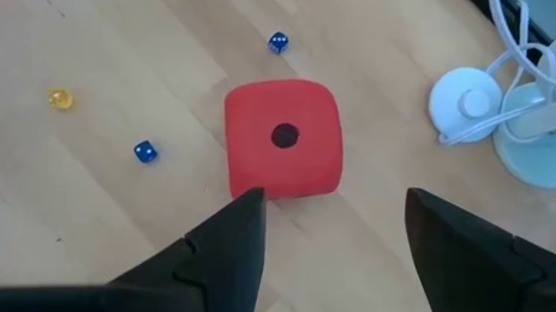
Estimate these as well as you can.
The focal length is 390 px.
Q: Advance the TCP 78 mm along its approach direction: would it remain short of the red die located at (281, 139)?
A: Yep.
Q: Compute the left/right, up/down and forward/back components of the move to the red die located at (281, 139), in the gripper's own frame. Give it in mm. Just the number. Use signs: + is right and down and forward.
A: (-26, 36, 147)
